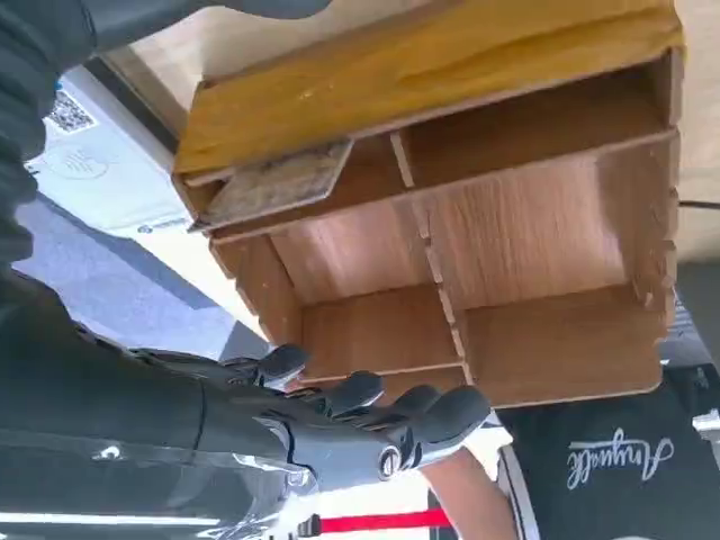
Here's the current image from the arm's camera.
**Could you estimate how far the spot at (532,368) is from the camera?
A) 26.2 cm
B) 15.2 cm**
A

**Could you estimate how far the spot at (582,361) is from the camera?
A) 25.5 cm
B) 47.6 cm
C) 88.9 cm**
A

**Could you estimate how far the spot at (671,426) is from the camera?
A) 324.6 cm
B) 203.3 cm
C) 127.3 cm
D) 79.7 cm**
D

**Could you estimate how far the spot at (642,513) is from the camera?
A) 73.9 cm
B) 35.7 cm**
A

**Could you estimate how far the spot at (692,285) is from the camera?
A) 70.1 cm
B) 38.2 cm
C) 128.4 cm**
B

